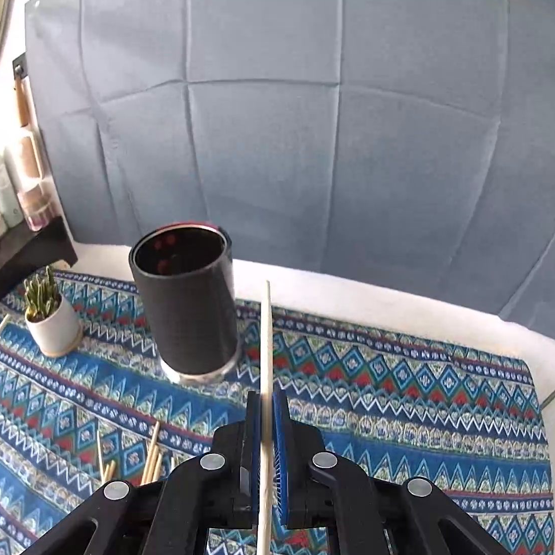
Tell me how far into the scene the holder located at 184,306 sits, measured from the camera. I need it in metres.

0.291 m

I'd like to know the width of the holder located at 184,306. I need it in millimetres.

94 mm

